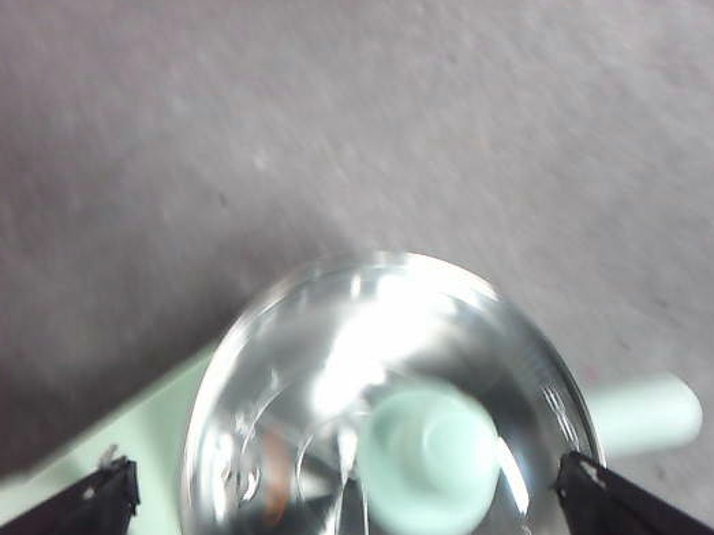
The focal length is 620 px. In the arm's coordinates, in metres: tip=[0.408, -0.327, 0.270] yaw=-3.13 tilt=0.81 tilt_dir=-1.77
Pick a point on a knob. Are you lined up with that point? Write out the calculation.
Knob: pixel (427, 460)
Where the gripper would land if lowered vertically: (290, 532)
Error right in the picture ≈ 0.034 m
Error up in the picture ≈ 0.015 m
Picture right, in the arm's axes = (cos(yaw), sin(yaw)) = (cos(-3.13), sin(-3.13)) = (-1.000, -0.012)
Picture up, in the arm's axes = (-sin(yaw), cos(yaw)) = (0.012, -1.000)
Move = error right × picture right + error up × picture up = 0.034 × (-1.000, -0.012) + 0.015 × (0.012, -1.000) = (-0.034, -0.015) m
Goal = tip + move = (0.408, -0.327) + (-0.034, -0.015) = (0.374, -0.342) m
Length of the move = √((-0.034)² + (-0.015)²) = 0.037 m
Lined up (within 0.02 m)? 0.037 ≥ 0.02, so no
